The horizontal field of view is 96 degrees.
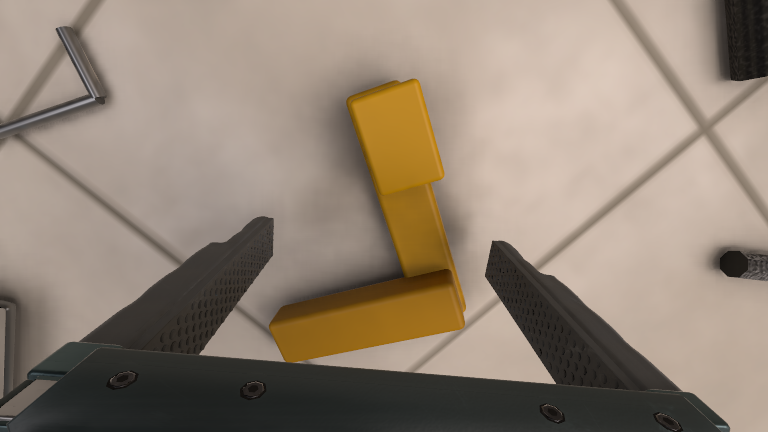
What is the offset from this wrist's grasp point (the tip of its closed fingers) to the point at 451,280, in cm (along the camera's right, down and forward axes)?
(4.3, 2.1, 0.9)

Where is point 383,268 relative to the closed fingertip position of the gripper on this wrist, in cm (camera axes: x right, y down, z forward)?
(0.1, 1.9, 4.5)

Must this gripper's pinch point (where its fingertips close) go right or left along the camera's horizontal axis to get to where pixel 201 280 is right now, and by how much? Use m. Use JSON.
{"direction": "left", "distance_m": 0.064}

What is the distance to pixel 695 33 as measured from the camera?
8.33 inches

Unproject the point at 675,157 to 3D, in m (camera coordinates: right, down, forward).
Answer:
(0.196, -0.039, 0.233)

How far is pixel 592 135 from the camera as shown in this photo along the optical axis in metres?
0.228

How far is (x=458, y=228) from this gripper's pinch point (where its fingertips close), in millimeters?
66

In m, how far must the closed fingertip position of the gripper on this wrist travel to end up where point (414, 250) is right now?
0.030

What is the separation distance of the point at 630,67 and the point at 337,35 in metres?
0.183

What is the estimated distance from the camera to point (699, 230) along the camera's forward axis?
24.8 centimetres

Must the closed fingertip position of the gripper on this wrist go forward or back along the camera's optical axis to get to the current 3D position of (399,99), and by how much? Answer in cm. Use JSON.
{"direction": "back", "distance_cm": 4.6}

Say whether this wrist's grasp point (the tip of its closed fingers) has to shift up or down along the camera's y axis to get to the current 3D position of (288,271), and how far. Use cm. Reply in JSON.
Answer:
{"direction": "down", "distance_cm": 2.1}

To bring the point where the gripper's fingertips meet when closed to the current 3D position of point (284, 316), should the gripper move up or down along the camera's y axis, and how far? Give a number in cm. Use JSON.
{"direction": "down", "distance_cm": 5.0}

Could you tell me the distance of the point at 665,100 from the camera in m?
0.222

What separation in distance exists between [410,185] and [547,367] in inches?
3.85

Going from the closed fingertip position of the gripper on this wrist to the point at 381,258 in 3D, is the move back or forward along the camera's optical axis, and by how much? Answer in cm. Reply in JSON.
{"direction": "forward", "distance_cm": 4.2}

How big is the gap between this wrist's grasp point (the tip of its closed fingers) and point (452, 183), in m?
0.069

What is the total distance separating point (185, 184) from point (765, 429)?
0.513 m

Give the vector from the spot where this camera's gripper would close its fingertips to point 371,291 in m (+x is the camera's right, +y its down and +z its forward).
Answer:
(-0.007, 0.032, 0.025)

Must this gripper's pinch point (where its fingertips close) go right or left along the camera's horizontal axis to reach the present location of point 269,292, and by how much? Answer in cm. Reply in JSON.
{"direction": "left", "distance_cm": 8.4}
